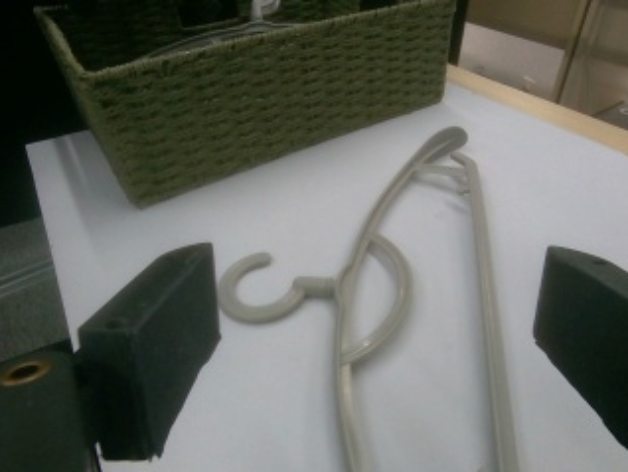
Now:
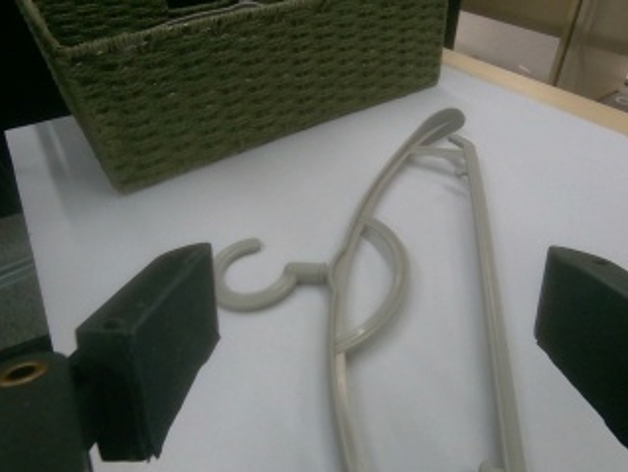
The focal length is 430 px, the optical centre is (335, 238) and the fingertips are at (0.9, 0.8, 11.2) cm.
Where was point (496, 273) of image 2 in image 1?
[495, 287]
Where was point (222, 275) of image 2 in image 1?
[233, 287]
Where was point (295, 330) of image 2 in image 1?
[303, 342]
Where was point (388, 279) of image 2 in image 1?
[392, 293]
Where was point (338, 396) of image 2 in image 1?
[344, 405]
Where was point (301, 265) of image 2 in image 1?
[309, 279]
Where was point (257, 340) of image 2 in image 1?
[267, 351]
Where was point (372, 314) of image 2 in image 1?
[376, 327]
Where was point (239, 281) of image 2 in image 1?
[250, 294]
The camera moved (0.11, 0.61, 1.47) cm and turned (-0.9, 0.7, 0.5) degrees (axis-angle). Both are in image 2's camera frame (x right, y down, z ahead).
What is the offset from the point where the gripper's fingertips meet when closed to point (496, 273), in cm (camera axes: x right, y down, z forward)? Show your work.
Same point in image 1: (495, 287)
Lens distortion: small
Without the rotation = (495, 287) rotated by (0.9, -0.7, -0.5) degrees = (489, 279)
Disparity in x = 489 - 496 = -7 px, too small to triangulate
Depth ≈ 27.3 cm
Right of the camera = (x - centre x) · depth / focal length = (496 - 335) · 27.3 / 430 = 10.2 cm
Down from the camera = (y - centre y) · depth / focal length = (273 - 238) · 27.3 / 430 = 2.2 cm
From the fingertips = (right, down, depth) - fingertips = (10.2, 2.2, 27.3) - (0.9, 0.8, 11.2) = (9.3, 1.4, 16.1) cm
Is that point where the fingertips would close? no
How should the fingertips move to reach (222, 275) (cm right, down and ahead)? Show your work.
Same point in image 1: (233, 287)
Lens distortion: small
Without the rotation = (233, 287) rotated by (0.9, -0.7, -0.5) degrees = (228, 281)
Disparity in x = 228 - 222 = 6 px, too small to triangulate
Depth ≈ 28.5 cm
Right of the camera = (x - centre x) · depth / focal length = (222 - 335) · 28.5 / 430 = -7.5 cm
Down from the camera = (y - centre y) · depth / focal length = (275 - 238) · 28.5 / 430 = 2.5 cm
From the fingertips = (right, down, depth) - fingertips = (-7.5, 2.5, 28.5) - (0.9, 0.8, 11.2) = (-8.4, 1.7, 17.3) cm
Is that point where the fingertips would close? no
